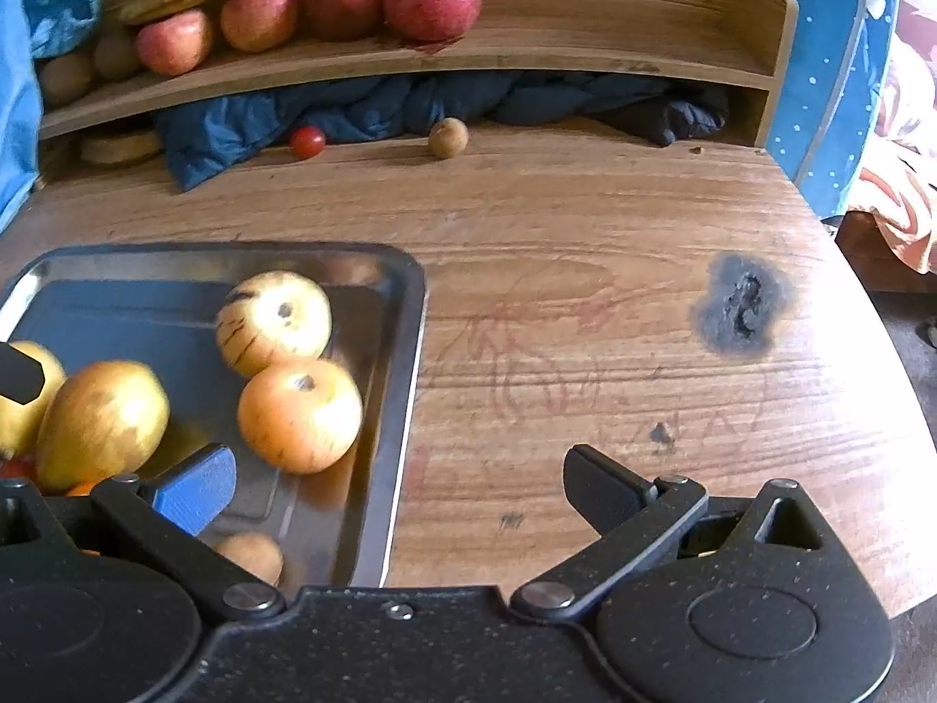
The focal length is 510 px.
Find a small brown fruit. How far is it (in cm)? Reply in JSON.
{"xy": [448, 137], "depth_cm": 32.7}
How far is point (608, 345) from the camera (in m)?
0.23
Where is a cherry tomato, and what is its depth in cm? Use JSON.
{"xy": [307, 142], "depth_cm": 35.3}
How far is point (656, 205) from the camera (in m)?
0.29
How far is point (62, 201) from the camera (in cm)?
38.3
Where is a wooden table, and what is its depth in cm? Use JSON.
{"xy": [598, 239], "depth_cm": 27.6}
